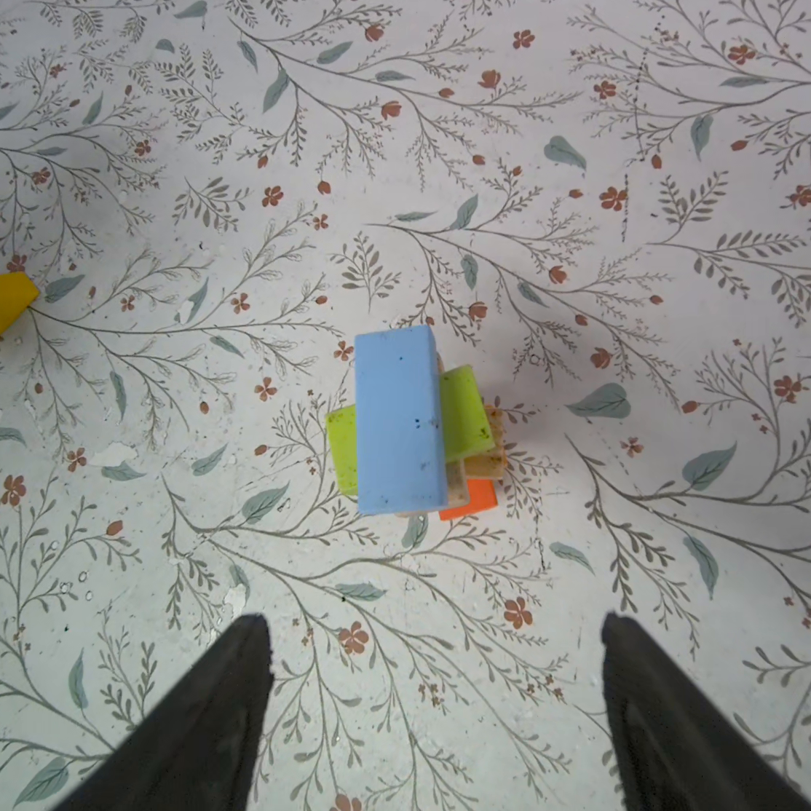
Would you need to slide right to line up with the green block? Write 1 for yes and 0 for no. 1
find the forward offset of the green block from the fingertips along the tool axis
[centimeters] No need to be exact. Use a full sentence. Ignoring sideways offset, the green block is ahead of the fingertips along the tool axis by 9 centimetres.
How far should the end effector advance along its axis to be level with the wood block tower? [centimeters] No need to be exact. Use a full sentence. In the gripper's forward direction, the gap from the tips to the wood block tower measures 8 centimetres.
